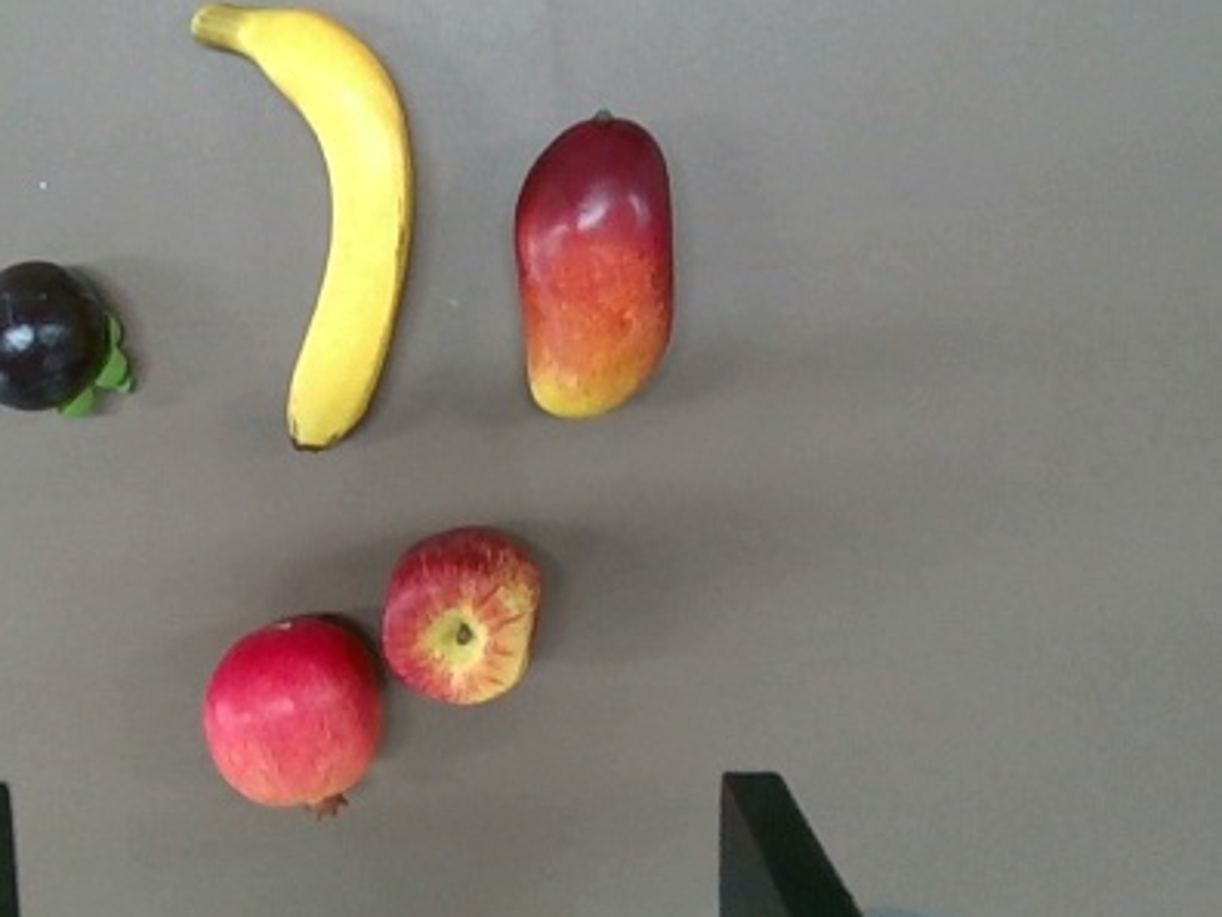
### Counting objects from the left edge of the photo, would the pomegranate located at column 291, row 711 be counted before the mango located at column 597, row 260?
yes

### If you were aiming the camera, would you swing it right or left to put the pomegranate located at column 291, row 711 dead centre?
left

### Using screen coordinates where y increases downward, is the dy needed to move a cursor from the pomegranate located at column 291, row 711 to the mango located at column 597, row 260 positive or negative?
negative

